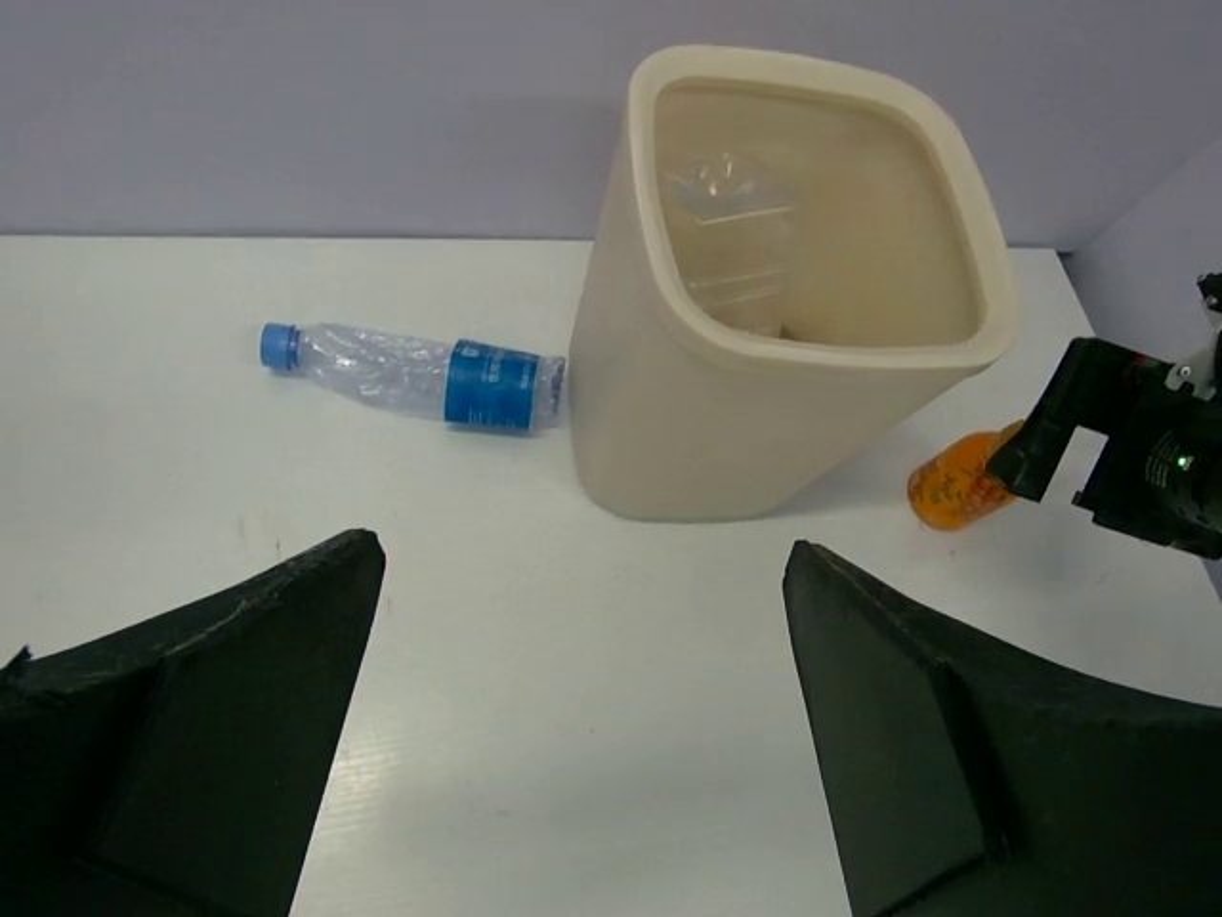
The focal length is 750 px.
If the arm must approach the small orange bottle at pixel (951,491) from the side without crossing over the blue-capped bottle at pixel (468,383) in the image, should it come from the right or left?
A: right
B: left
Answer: A: right
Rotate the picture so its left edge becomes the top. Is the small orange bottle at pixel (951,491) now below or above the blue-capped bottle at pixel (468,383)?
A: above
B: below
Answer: B: below
